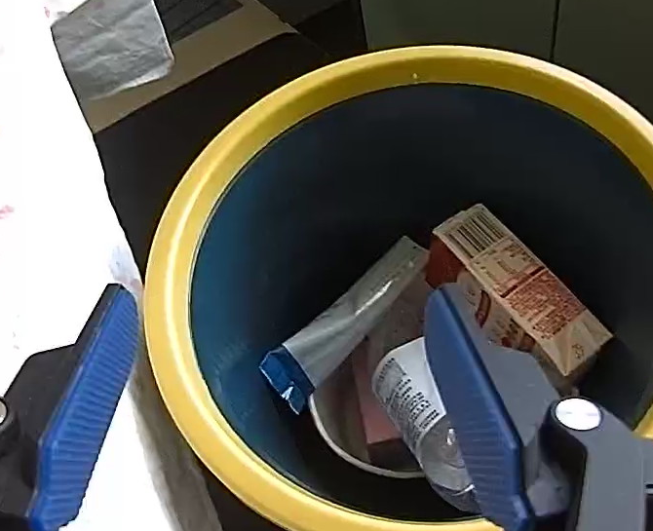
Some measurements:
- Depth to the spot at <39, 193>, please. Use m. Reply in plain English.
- From the viewpoint of this photo, the spot at <39, 193> is 0.214 metres away.
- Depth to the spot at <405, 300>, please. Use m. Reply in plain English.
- From the viewpoint of this photo, the spot at <405, 300> is 0.357 metres away.
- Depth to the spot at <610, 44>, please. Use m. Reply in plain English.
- From the viewpoint of this photo, the spot at <610, 44> is 0.540 metres away.
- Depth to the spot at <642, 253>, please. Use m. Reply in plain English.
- From the viewpoint of this photo, the spot at <642, 253> is 0.248 metres away.
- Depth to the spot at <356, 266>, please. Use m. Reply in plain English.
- From the viewpoint of this photo, the spot at <356, 266> is 0.369 metres away.
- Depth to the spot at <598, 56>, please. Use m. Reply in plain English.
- From the viewpoint of this photo, the spot at <598, 56> is 0.564 metres away.
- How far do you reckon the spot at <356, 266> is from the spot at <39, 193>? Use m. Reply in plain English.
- Taking depth into account, the spot at <356, 266> and the spot at <39, 193> are 0.204 metres apart.
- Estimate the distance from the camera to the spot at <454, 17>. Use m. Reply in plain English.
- The spot at <454, 17> lies at roughly 0.743 metres from the camera.
